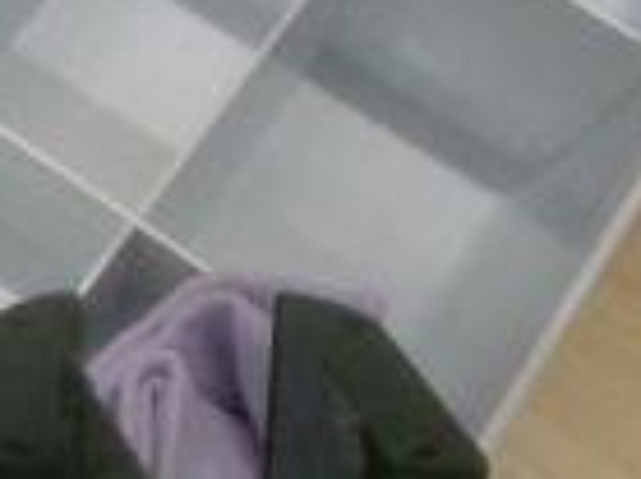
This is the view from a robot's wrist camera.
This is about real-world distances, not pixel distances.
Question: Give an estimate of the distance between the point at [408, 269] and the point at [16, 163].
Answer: 3.7 inches

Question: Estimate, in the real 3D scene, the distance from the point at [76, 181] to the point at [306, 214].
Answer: 3.0 inches

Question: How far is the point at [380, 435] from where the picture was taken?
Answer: 3.1 inches

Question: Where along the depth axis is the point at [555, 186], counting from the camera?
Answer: 8.8 inches

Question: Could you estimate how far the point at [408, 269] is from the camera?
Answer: 9.1 inches

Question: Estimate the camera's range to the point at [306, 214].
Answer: 9.1 inches

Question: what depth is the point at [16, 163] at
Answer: 6.9 inches

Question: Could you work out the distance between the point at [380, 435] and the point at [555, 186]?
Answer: 6.0 inches

